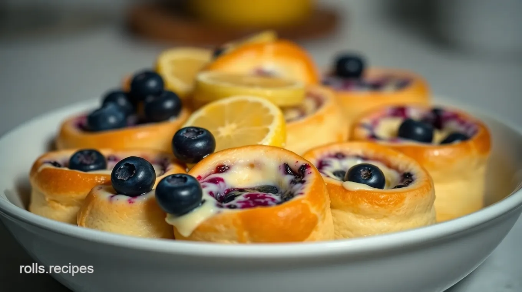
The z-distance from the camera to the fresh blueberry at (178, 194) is 29.6 cm.
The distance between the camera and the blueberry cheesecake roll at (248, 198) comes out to 31.0 cm.
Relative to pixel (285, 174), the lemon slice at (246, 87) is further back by 7.3 cm.
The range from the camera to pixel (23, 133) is 42.5 cm.
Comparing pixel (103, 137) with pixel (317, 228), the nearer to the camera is pixel (317, 228).
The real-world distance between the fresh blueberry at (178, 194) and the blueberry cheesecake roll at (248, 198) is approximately 2.8 cm.
